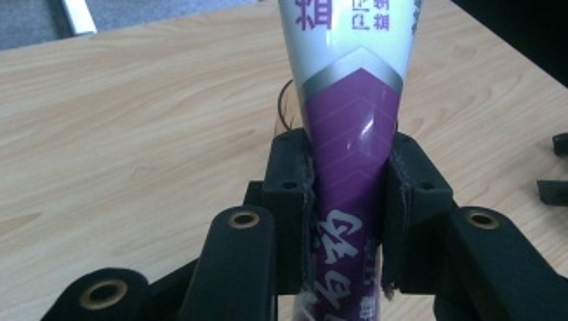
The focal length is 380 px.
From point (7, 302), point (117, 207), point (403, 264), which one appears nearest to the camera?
point (403, 264)

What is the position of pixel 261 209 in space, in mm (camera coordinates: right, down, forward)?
(-4, 10, 77)

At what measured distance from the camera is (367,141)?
0.086 meters

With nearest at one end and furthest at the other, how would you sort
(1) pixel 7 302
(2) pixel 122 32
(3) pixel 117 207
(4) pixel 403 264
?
(4) pixel 403 264 → (1) pixel 7 302 → (3) pixel 117 207 → (2) pixel 122 32

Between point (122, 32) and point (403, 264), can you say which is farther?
point (122, 32)

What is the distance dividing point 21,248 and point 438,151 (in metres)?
0.349

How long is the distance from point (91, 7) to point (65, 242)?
4.494 feet

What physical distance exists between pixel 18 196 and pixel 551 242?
43.0 centimetres

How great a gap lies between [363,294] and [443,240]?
0.029 metres

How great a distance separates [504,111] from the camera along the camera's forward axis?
0.409 metres

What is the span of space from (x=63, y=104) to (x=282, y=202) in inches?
13.16

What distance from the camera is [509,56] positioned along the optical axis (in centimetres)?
47.9

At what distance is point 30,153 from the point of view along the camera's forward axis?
1.015 feet

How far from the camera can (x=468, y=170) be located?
35.2 centimetres

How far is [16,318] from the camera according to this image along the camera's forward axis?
0.786 feet

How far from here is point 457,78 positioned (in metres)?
0.434

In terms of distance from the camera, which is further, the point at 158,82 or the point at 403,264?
the point at 158,82

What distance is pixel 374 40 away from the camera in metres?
0.080

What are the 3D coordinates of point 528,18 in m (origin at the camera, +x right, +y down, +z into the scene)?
(0.847, -0.492, 1.233)

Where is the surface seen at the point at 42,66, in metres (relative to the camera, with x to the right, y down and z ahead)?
(-0.229, -0.090, 0.368)

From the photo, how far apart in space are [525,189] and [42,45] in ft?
1.622

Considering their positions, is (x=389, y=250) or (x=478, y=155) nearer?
(x=389, y=250)

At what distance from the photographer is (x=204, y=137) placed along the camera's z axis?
0.338m
